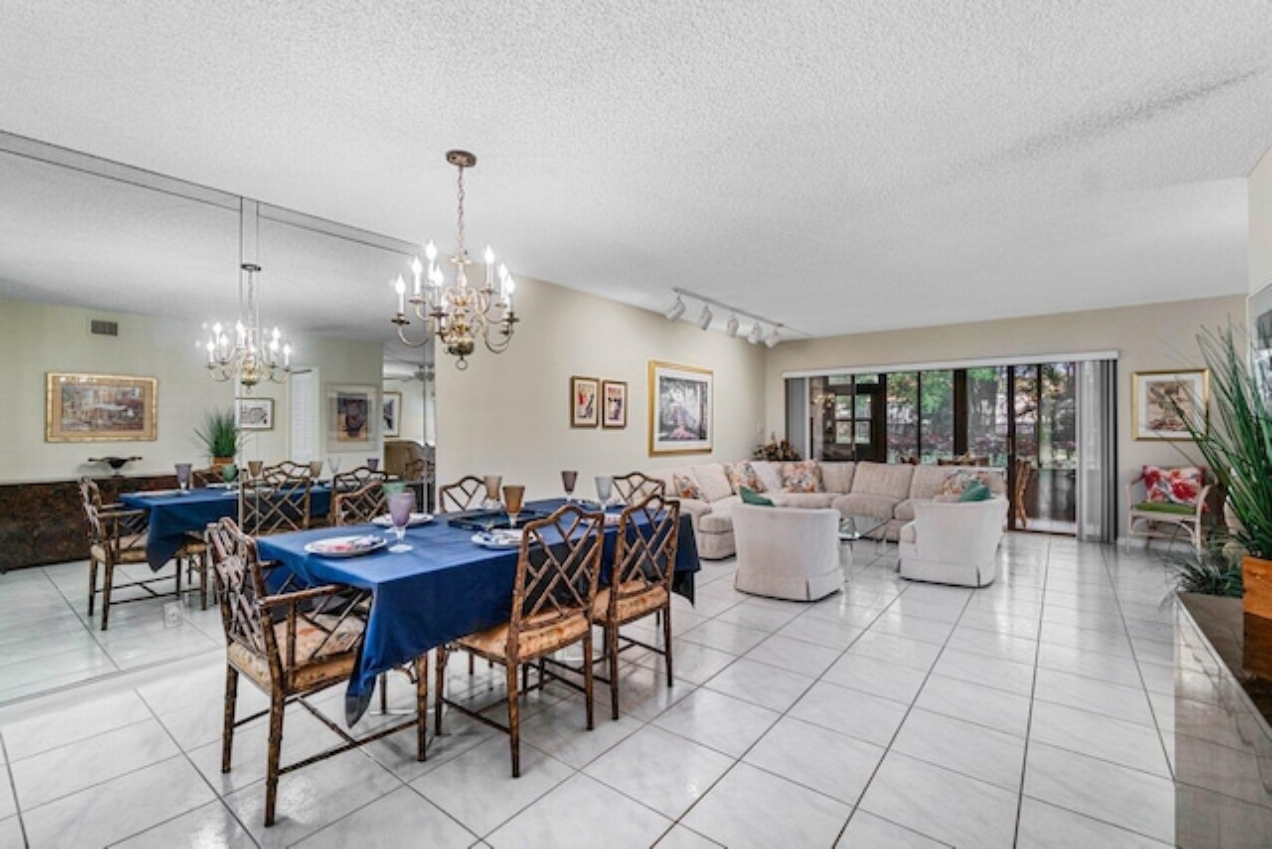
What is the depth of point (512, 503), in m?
2.699
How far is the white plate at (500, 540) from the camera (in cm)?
249.4
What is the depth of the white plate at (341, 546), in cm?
228.1
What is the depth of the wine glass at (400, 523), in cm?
248.4
